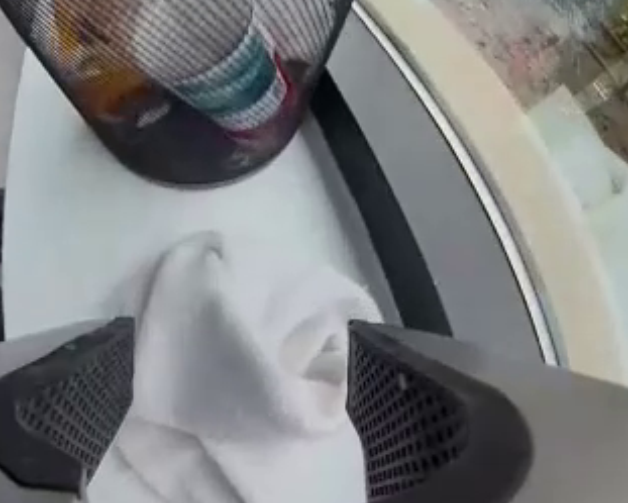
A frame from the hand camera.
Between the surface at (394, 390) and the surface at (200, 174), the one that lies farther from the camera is the surface at (200, 174).
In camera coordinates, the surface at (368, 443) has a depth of 11 centimeters.
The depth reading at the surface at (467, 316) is 18 centimeters.
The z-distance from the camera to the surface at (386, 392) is 9 centimeters.
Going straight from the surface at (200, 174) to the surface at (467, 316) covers 19 centimeters.
